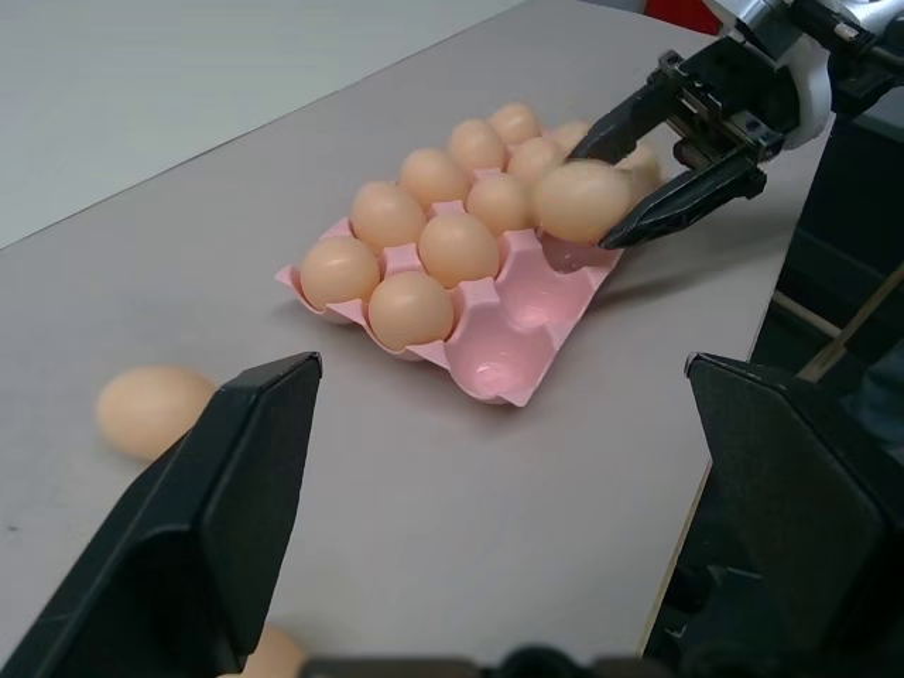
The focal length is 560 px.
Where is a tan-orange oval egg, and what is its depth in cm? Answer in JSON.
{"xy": [341, 269], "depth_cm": 25.3}
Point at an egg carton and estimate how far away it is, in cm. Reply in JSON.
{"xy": [516, 317], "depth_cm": 27.6}
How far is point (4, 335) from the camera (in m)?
0.26
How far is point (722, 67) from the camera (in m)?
0.28
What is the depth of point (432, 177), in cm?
30.9
